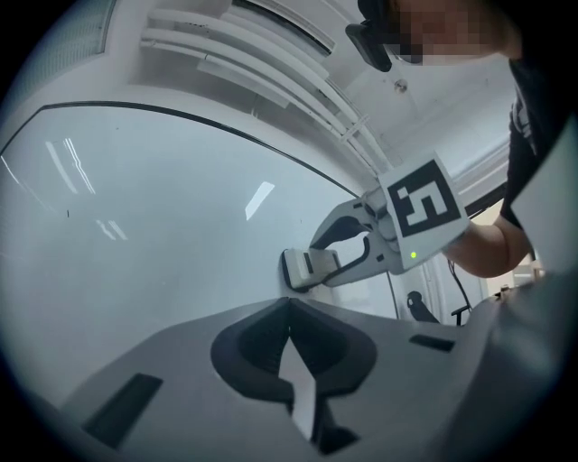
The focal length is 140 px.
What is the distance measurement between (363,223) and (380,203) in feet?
0.146

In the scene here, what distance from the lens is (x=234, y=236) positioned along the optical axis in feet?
0.567

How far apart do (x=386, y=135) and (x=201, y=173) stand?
280.0 cm

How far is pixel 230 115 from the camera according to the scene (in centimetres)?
79.5

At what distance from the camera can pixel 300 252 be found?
0.188 metres

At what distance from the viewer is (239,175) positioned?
219 millimetres

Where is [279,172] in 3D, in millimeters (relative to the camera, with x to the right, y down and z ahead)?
(-22, -130, 289)

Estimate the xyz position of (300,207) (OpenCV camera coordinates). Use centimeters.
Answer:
(2.3, -5.0, 28.0)

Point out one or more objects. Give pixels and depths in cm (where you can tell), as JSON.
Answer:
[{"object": "eraser", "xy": [302, 268], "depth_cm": 17.5}, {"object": "board", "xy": [135, 234]}]

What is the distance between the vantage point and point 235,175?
21.3 cm

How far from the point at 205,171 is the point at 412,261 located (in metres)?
0.275

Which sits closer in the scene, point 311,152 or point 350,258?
point 350,258

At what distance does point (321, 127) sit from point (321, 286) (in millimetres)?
2362

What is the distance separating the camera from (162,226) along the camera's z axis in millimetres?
123

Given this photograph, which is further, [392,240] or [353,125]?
[353,125]

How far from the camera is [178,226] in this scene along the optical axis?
134 mm

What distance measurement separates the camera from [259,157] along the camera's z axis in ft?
0.890

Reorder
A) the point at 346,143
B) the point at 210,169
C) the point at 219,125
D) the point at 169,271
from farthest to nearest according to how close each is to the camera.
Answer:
1. the point at 346,143
2. the point at 219,125
3. the point at 210,169
4. the point at 169,271
